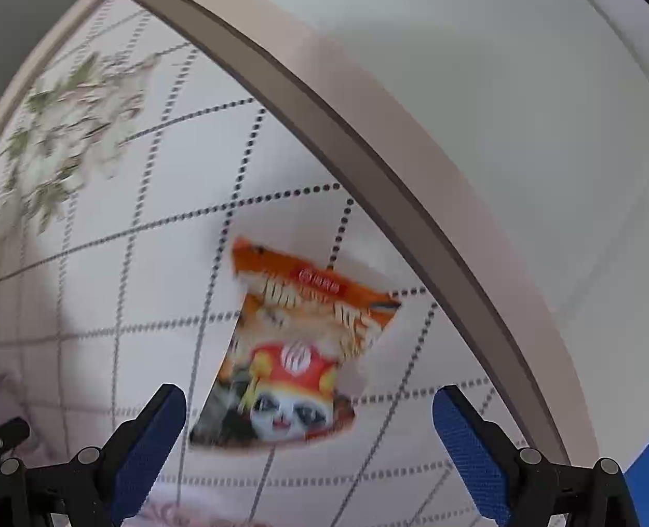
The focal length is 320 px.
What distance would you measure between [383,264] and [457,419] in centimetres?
8.7

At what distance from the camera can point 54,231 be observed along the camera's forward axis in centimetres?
15.9

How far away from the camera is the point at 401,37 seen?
5.84 inches

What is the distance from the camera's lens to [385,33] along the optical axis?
0.148 meters

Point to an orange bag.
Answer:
[300, 350]

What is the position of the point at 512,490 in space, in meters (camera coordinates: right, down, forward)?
(0.047, 0.052, 0.052)

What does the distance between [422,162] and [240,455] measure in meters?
0.197

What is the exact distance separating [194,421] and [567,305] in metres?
0.241

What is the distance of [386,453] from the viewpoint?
0.537 feet

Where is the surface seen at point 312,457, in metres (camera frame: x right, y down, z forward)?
(-0.006, 0.115, 0.165)

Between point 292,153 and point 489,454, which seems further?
point 292,153

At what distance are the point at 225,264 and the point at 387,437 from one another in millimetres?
133

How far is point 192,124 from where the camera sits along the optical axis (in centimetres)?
15.4

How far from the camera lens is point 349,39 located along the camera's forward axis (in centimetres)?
14.9

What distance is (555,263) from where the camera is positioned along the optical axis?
0.155 metres

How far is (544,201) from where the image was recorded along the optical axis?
0.502 ft

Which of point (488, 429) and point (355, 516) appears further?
point (355, 516)
